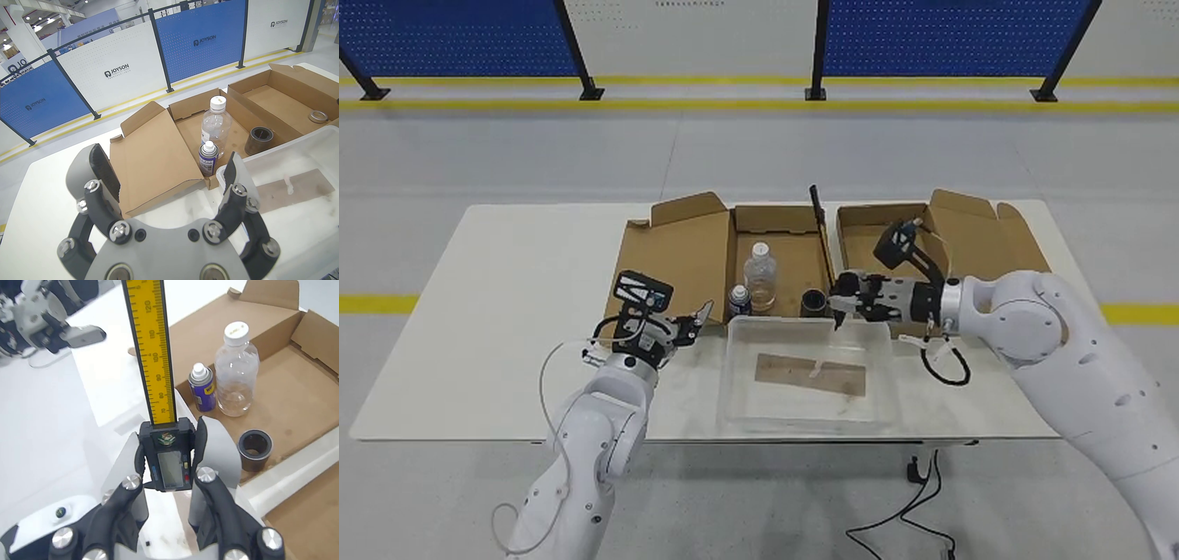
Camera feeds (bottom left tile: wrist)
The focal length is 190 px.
Input: Of the two, the digital caliper at (151, 336) and the point at (125, 360), which one is farther back? Answer in a sentence.
Output: Given the digital caliper at (151, 336) and the point at (125, 360), the farther one from the lens is the point at (125, 360).
Input: How far is the point at (152, 325) to the digital caliper at (151, 336) (inches)? Answer in a sentence.
Output: From the point at (152, 325) to the digital caliper at (151, 336) it is 0.2 inches.
Input: How far back from the lens is the point at (256, 351) (inches)? Answer in a sentence.
Output: The estimated depth of the point at (256, 351) from the camera is 10.8 inches.
Input: Judging by depth only, is the point at (158, 407) nearer to the viewer than the point at (96, 284)? (Y/N)
Output: Y
